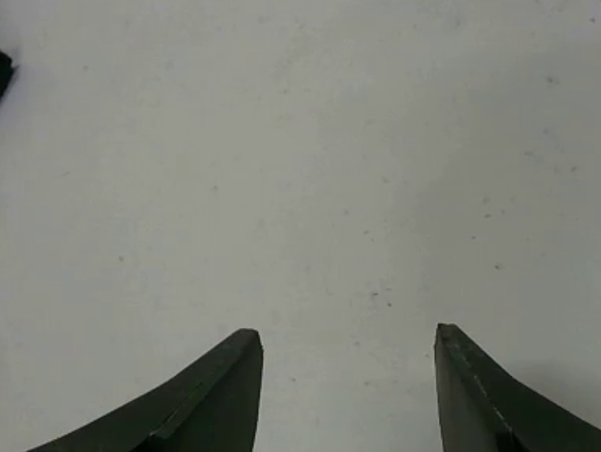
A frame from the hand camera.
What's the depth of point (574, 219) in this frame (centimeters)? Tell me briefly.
Somewhere near 18.5 cm.
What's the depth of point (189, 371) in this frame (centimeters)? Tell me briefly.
Somewhere near 11.5 cm.
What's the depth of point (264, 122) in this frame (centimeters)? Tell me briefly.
Somewhere near 28.1 cm.
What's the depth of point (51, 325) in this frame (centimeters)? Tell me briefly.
Somewhere near 38.5 cm.
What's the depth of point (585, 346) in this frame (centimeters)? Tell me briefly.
Somewhere near 17.8 cm.
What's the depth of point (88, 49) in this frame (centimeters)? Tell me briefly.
Somewhere near 38.5 cm.
